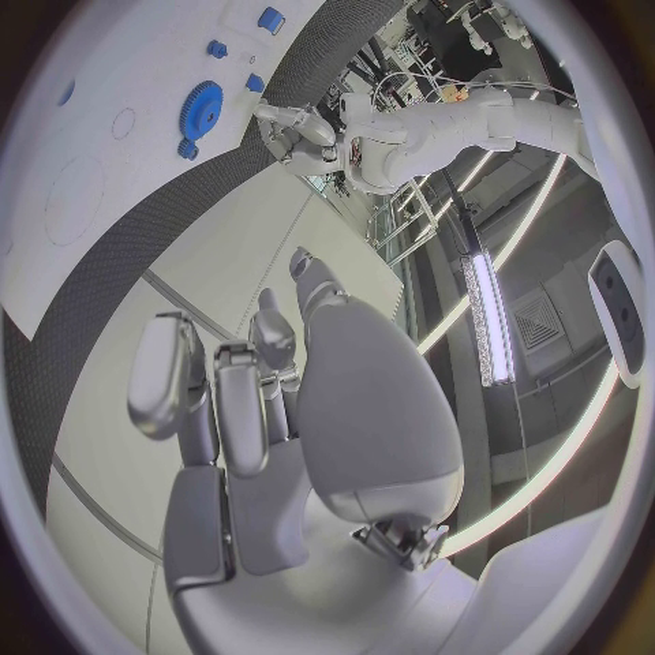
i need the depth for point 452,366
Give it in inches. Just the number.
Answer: 84.3
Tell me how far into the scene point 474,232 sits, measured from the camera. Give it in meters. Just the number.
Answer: 0.514
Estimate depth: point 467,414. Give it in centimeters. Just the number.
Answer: 174.5
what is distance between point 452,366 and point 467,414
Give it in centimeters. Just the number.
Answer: 57.6
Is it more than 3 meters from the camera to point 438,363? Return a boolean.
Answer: false
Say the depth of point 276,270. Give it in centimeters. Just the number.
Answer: 121.8
